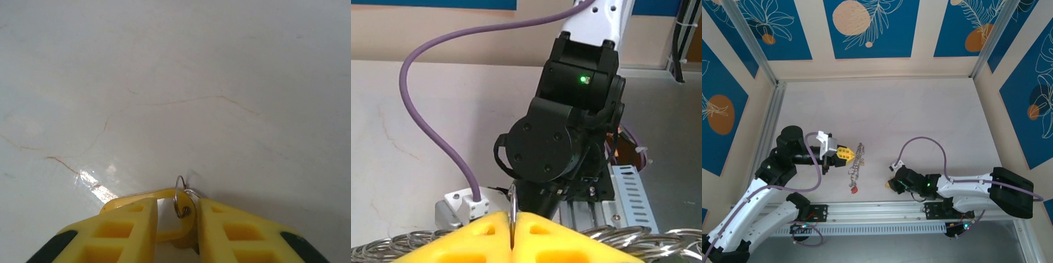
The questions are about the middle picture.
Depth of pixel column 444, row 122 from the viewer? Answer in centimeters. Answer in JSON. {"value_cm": 62.3}
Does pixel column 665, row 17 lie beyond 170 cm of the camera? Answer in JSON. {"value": false}
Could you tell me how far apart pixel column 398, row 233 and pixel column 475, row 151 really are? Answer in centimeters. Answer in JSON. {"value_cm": 17.8}
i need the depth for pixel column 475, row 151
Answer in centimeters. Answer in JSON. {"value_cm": 57.0}
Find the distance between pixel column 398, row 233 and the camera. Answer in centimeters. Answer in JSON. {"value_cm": 44.8}
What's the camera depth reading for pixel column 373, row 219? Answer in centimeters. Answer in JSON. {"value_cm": 46.1}
